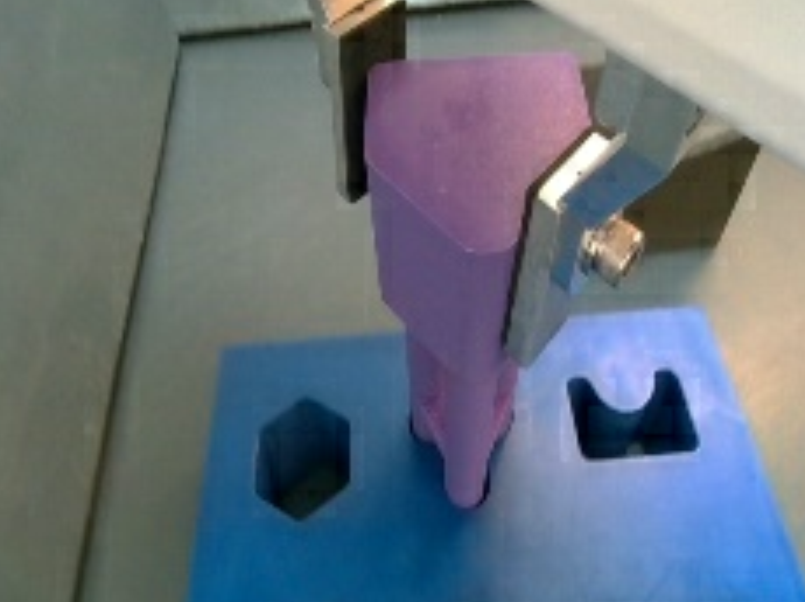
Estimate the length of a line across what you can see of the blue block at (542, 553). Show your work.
Real size ≈ 22.9 cm
Edges: (194, 553), (792, 553)
Size in pixels = 792 − 194 = 598 px
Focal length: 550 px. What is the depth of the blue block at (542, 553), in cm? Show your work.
Distance from the camera = focal length × real size / size in pixels = 550 × 22.9 / 598 = 21.1 cm
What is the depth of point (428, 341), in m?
0.157
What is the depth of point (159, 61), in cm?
43.2
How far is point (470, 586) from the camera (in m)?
0.204
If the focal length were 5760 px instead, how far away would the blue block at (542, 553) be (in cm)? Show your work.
Distance from the camera = focal length × real size / size in pixels = 5760 × 22.9 / 598 = 220.6 cm
